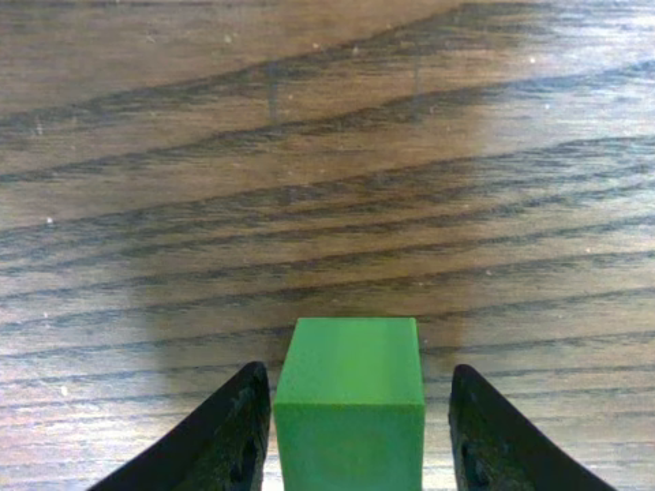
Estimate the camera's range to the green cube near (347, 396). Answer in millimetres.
Roughly 74 mm.
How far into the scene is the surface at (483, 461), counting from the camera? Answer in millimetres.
73 mm or so.
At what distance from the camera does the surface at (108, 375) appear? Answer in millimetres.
Around 111 mm.
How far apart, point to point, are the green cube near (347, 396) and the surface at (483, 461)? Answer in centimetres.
The distance is about 2.6 cm.
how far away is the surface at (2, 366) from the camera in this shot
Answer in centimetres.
11.3 cm, roughly.
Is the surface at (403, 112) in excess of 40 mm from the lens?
Yes.
